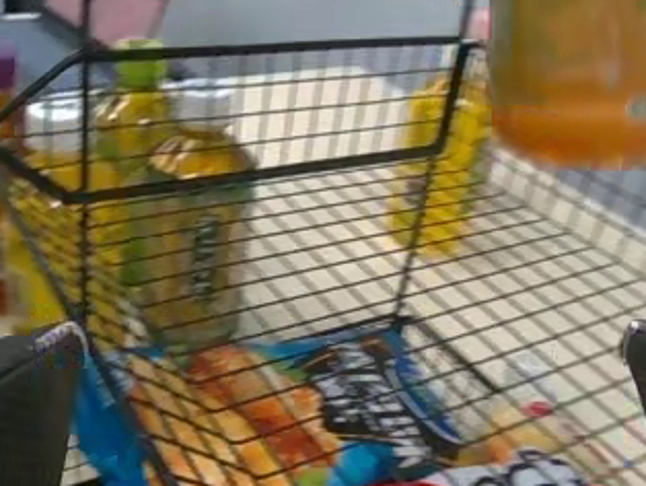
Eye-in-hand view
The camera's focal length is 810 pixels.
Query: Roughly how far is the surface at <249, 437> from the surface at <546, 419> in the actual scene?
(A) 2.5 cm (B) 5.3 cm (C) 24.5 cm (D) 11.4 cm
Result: D
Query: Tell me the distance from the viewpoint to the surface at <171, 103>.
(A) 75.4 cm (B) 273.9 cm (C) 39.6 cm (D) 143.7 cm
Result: C
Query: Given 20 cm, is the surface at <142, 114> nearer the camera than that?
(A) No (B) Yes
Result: A
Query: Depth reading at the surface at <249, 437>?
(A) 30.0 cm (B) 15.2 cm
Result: A
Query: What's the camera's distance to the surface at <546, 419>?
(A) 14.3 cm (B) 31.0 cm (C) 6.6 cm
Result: B
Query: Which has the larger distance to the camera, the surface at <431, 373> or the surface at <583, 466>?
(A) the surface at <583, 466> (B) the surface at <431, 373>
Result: B
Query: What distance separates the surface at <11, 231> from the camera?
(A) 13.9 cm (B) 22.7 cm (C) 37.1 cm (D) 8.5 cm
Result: C
